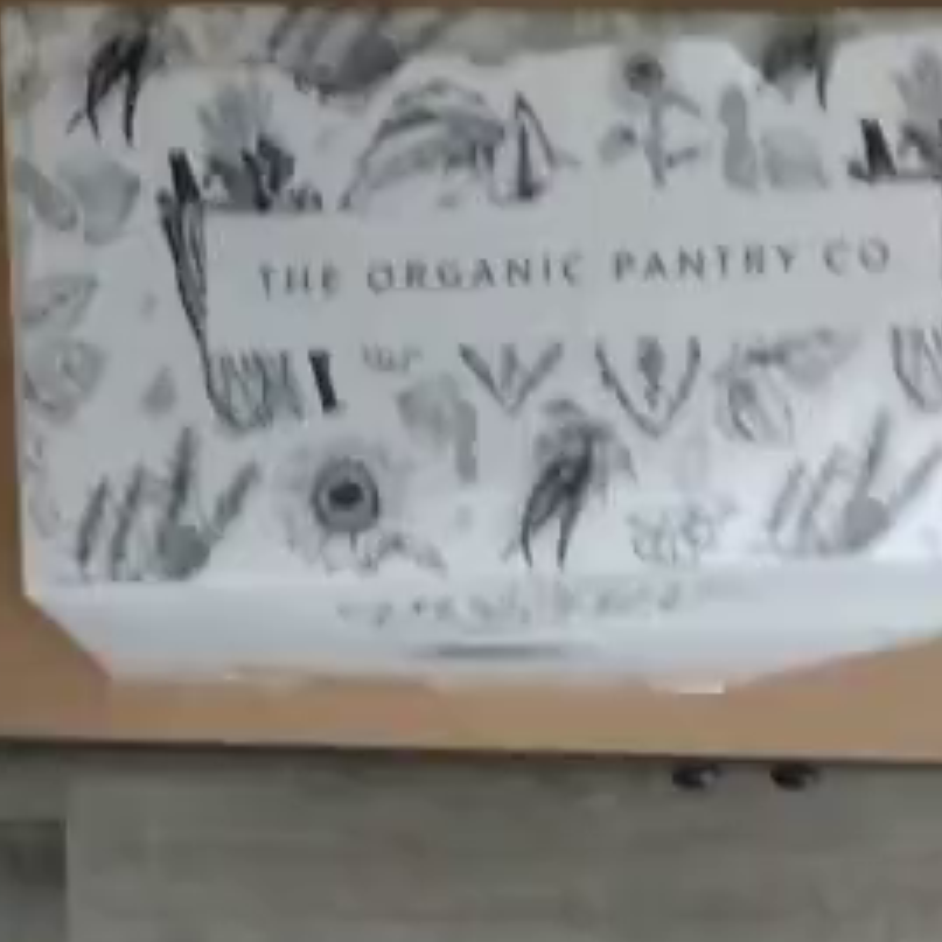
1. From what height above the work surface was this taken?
approx. 40.9 centimetres
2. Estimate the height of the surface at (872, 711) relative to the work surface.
approx. 0.0 centimetres
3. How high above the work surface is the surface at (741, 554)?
approx. 18.2 centimetres
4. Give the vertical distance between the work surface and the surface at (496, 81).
approx. 18.8 centimetres
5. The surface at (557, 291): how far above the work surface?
approx. 18.8 centimetres
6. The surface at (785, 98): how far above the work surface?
approx. 19.1 centimetres
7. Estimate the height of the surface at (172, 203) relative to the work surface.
approx. 18.5 centimetres
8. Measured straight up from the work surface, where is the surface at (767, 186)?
approx. 19.0 centimetres
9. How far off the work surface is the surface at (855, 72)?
approx. 19.1 centimetres
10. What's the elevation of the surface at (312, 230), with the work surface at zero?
approx. 18.6 centimetres
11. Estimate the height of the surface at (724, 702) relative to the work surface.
approx. 0.0 centimetres
